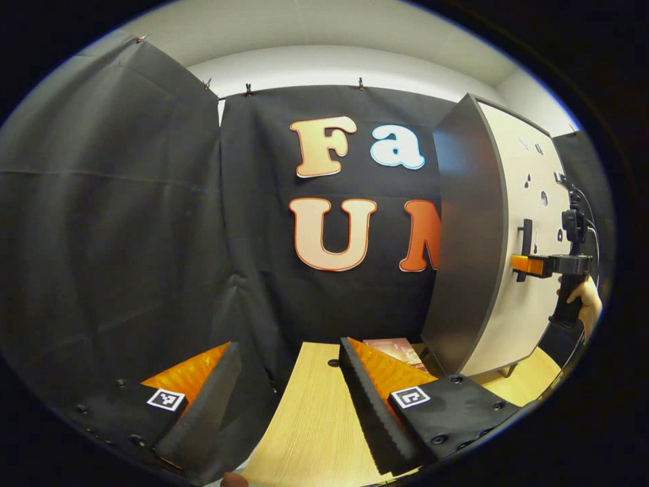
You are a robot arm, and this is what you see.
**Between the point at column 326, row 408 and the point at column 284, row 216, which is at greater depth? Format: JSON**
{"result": "point at column 284, row 216"}

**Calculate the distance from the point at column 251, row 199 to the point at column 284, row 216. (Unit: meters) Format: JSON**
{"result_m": 0.158}

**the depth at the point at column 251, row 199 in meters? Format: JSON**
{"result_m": 0.836}

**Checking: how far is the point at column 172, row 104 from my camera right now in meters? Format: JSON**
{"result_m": 0.438}

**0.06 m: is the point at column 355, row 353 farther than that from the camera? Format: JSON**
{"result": true}

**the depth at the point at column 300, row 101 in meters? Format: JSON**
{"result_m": 0.808}

